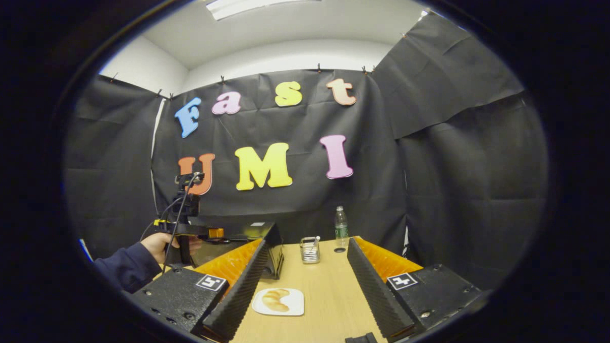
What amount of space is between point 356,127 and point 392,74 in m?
0.545

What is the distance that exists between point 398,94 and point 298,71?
2.675 feet

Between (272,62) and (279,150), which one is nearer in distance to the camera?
(279,150)

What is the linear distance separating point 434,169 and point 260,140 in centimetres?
103.1

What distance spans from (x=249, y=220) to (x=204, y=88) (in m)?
1.320

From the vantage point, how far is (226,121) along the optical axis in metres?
1.034

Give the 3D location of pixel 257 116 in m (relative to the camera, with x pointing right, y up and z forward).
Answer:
(-0.328, 0.435, 1.049)

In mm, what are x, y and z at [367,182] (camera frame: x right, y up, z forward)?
(379, -71, 937)

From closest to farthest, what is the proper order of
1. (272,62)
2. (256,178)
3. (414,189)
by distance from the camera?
(414,189) < (256,178) < (272,62)

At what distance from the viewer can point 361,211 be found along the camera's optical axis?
903 millimetres

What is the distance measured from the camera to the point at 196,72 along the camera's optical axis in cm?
136.6

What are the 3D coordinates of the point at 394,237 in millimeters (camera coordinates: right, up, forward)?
(568, -467, 843)

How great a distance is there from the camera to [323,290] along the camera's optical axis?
34.9 cm

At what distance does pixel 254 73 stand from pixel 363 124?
1053 mm

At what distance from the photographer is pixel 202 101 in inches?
41.23

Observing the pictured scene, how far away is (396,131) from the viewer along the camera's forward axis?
0.904 metres

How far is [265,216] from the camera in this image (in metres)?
0.903

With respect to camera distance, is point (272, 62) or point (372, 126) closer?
point (372, 126)

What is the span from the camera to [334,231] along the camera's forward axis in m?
0.880

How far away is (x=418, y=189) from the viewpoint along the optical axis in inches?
29.16

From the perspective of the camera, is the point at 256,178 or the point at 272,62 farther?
the point at 272,62

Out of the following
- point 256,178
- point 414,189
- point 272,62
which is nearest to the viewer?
point 414,189

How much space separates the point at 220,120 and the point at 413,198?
1401 millimetres
